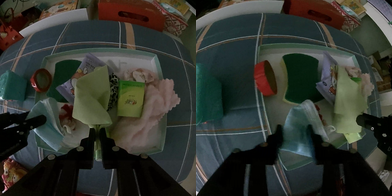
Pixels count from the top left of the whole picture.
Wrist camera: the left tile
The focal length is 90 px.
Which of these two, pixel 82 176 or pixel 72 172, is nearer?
pixel 72 172

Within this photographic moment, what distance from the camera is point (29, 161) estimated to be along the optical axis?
18.0 centimetres

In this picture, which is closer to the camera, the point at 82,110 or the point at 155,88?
the point at 82,110

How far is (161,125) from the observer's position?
0.550 ft

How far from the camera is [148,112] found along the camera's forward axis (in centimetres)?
14.3

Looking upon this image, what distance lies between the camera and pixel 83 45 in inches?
9.34

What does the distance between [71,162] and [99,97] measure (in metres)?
0.09

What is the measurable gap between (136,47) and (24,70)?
1.227 ft

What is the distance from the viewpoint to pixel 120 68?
0.693ft

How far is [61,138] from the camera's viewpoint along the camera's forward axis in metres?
0.15

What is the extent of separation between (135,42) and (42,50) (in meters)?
0.31

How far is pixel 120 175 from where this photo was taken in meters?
0.04

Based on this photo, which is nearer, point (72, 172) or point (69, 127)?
point (72, 172)

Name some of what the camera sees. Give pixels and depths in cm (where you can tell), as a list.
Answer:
- teal packet (12, 86)
- masks (48, 120): 14.8 cm
- purple tissue pack (87, 66): 15.6 cm
- red tape roll (41, 79): 18.5 cm
- leopard-print scrunchie (113, 84): 17.0 cm
- folded light green cloth (92, 96): 12.8 cm

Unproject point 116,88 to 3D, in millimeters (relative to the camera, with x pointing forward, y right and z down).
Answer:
(168, 35, -18)

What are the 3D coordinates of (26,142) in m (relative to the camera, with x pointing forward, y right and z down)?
(0.090, -0.101, 0.061)

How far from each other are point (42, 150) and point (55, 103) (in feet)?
0.50

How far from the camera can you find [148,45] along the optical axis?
0.23m
